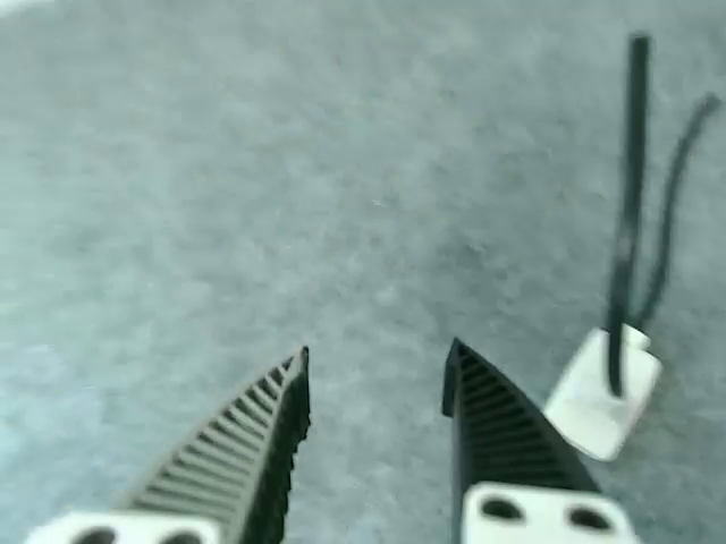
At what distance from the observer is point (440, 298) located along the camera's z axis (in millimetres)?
225

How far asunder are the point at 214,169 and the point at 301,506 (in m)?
0.15

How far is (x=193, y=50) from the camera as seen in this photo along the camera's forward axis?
0.25 metres

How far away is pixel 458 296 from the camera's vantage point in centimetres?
22.4

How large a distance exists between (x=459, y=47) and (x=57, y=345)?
9.02 inches

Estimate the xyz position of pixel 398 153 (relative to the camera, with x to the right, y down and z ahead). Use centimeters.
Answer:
(2.1, -5.1, 23.2)

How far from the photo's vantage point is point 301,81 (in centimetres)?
24.0

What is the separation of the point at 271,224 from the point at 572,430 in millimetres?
152

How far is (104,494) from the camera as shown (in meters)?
0.23

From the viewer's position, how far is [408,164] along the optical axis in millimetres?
232

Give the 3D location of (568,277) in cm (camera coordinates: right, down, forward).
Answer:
(9.2, 0.4, 22.1)

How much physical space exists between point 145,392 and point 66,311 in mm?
55

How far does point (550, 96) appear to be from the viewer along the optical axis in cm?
22.7

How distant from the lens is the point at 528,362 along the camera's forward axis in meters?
0.22

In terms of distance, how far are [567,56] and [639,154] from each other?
53mm

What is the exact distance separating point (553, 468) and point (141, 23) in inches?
10.34

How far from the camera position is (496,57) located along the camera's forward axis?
0.23 metres

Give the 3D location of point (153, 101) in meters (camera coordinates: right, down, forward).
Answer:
(-0.094, -0.079, 0.246)
